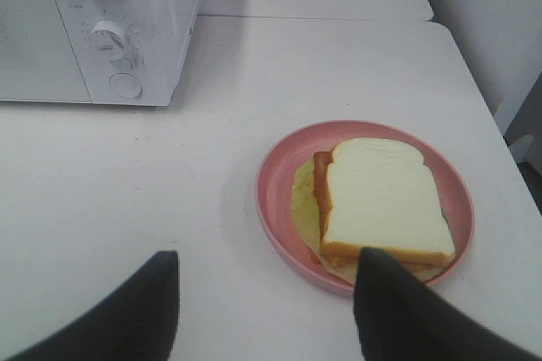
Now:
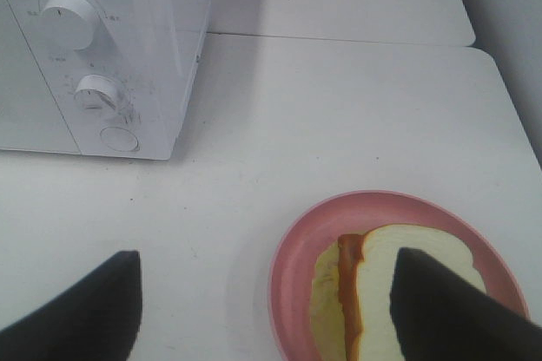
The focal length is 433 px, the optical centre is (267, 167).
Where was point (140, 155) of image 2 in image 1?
[143, 102]
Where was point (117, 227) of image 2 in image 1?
[125, 158]
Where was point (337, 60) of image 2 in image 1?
[313, 33]
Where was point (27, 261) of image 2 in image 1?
[47, 184]
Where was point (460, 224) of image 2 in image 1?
[416, 141]
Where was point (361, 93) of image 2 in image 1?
[334, 57]
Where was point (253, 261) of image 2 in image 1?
[242, 180]
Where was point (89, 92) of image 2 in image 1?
[102, 33]
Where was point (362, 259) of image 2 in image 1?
[332, 162]
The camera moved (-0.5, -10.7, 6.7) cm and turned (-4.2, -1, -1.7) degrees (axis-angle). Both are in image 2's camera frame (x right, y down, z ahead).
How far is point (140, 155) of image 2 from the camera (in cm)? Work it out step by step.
Same point in image 1: (143, 102)
Lens distortion: small
Without the rotation = (143, 102) rotated by (4.2, 1, 1.7) degrees = (152, 66)
Parallax in y = 66 - 155 = -89 px
Pixels from centre = 66 - 167 = -101 px
Depth = (focal length * move down - pixels from centre * move ahead) / parallax = (433 * (-10.7) - (-101) * 6.7) / (-89) = (-4633.1 - (-676.7)) / (-89) = -3956.4 / (-89) = 44.5 cm
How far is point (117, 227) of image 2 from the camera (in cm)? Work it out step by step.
Same point in image 1: (125, 158)
Lens distortion: small
Without the rotation = (125, 158) rotated by (4.2, 1, 1.7) degrees = (133, 122)
Parallax in y = 122 - 227 = -105 px
Pixels from centre = 122 - 167 = -45 px
Depth = (focal length * move down - pixels from centre * move ahead) / parallax = (433 * (-10.7) - (-45) * 6.7) / (-105) = (-4633.1 - (-301.5)) / (-105) = -4331.6 / (-105) = 41.3 cm
